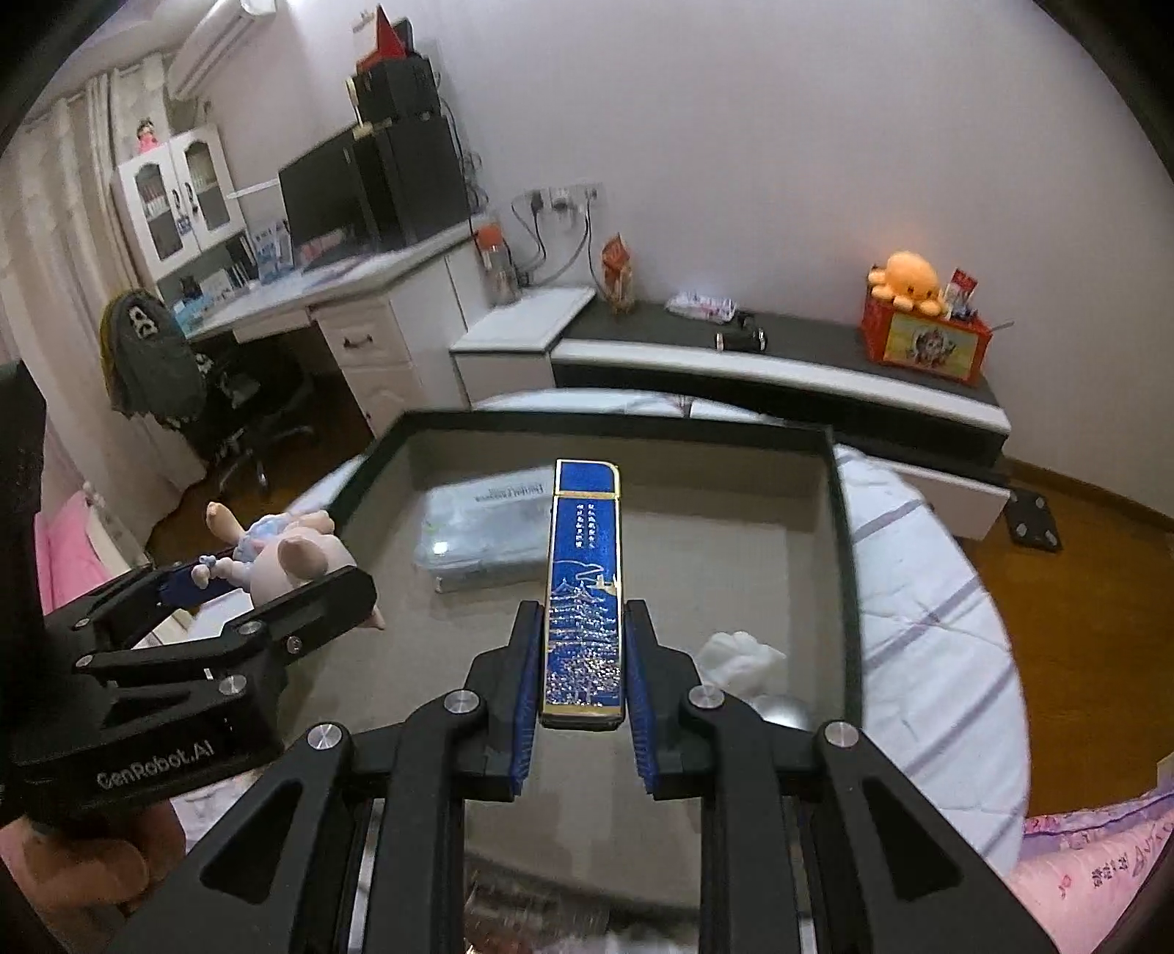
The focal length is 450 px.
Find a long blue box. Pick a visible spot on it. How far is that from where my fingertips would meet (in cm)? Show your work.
Where the fingertips would meet: pixel (582, 628), depth ~ 12.9 cm
Long blue box: pixel (585, 588), depth ~ 11.4 cm
Forward = object depth - fingertip depth = 11.4 - 12.9 = -1.5 cm
Right of the fingertips ~ 0.1 cm
Down from the fingertips ~ -1.5 cm
Total distance = sqrt(forward**2 + right**2 + down**2) = sqrt((-1.5)**2 + 0.1**2 + (-1.5)**2) = 2.1 cm
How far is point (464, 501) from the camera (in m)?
0.256
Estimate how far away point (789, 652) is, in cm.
19.6
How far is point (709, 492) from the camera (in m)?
0.270
